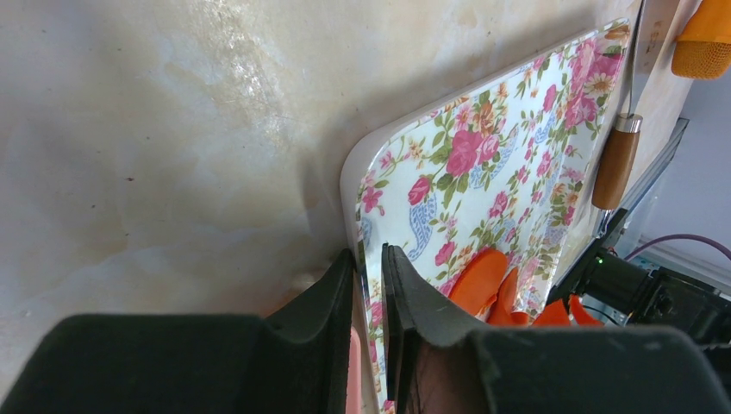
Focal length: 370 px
- estimated depth of the floral tray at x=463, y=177: 19 centimetres
- the floral tray side-to-side offset from the gripper axis: Right 5 centimetres
